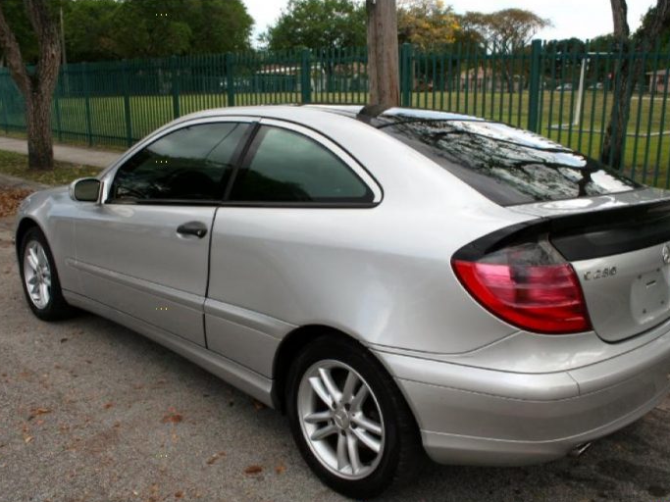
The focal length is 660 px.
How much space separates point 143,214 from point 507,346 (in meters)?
2.28

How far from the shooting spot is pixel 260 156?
3.19m

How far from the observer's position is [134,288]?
3.82 metres

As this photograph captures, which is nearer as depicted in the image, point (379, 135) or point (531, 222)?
point (531, 222)

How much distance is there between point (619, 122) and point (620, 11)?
3.28m

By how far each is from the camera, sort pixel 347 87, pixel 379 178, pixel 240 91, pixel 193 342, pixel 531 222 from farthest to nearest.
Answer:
pixel 240 91, pixel 347 87, pixel 193 342, pixel 379 178, pixel 531 222

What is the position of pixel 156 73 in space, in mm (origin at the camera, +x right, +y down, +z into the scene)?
(-4063, -4054, 15223)

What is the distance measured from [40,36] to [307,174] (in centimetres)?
1180

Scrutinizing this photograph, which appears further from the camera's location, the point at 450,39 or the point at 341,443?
the point at 450,39

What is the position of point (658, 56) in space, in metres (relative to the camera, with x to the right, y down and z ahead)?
(3.55, -2.13, 7.18)

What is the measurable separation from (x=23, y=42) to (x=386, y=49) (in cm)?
5613

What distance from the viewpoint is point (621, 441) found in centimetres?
322

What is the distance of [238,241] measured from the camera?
120 inches

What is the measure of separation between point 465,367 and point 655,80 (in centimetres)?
675

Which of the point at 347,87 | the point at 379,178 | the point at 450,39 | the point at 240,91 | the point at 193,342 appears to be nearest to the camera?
the point at 379,178

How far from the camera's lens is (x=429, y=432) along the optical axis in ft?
7.88

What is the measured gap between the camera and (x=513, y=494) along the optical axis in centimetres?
280

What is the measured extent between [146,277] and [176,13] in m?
75.0

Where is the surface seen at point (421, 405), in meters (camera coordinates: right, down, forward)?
(0.31, 0.56, 2.38)

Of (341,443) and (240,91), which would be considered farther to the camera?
(240,91)

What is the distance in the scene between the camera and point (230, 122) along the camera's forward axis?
3.46 meters

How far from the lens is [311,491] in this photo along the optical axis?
9.28ft

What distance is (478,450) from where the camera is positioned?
2.35 m
